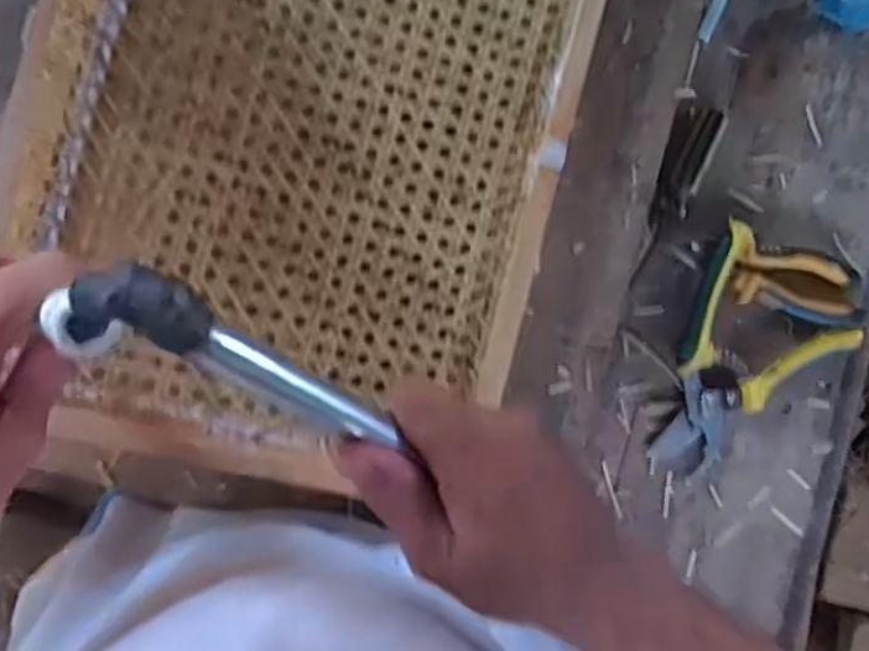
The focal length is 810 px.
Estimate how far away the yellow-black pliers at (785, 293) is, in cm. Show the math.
Opposite edges: (748, 224), (666, 470)
Real size parallel to the image plane ≈ 19.7 cm
Apparent size = sqrt((748 - 666)^2 + (470 - 224)^2) = 259 px
Depth = focal length * real size / apparent size = 810 * 19.7 / 259 = 61.6 cm
